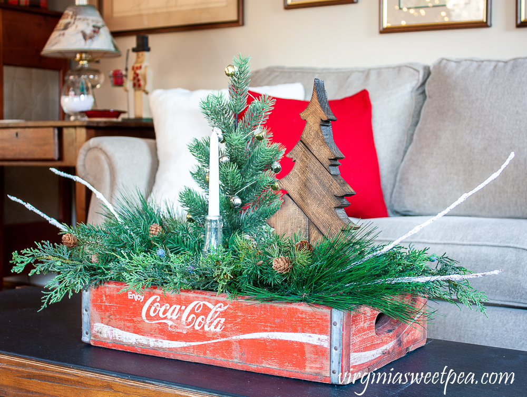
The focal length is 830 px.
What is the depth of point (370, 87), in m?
2.731
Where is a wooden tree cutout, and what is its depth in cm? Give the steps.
Location: (313, 178)
Endpoints: (310, 239), (321, 80)
Apparent size = √((321 - 310)² + (239 - 80)²) = 159 px
Actual size ≈ 27.7 cm
Distance = focal length · actual size / apparent size = 830 · 27.7 / 159 = 144.6 cm
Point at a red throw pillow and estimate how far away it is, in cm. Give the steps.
Location: (344, 140)
Endpoints: (252, 91), (387, 216)
Apparent size = √((387 - 252)² + (216 - 91)²) = 184 px
Actual size ≈ 54.2 cm
Distance = focal length · actual size / apparent size = 830 · 54.2 / 184 = 244.5 cm
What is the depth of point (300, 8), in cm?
329.0
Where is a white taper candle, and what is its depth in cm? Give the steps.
Location: (214, 178)
Endpoints: (214, 130), (214, 216)
Apparent size = 216 - 130 = 86 px
Actual size ≈ 14.7 cm
Distance = focal length · actual size / apparent size = 830 · 14.7 / 86 = 141.9 cm
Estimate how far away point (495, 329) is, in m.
1.990
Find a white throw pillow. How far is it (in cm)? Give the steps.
Location: (183, 130)
Endpoints: (150, 194), (300, 82)
Apparent size = √((300 - 150)² + (194 - 82)²) = 187 px
Actual size ≈ 57.6 cm
Distance = focal length · actual size / apparent size = 830 · 57.6 / 187 = 255.7 cm
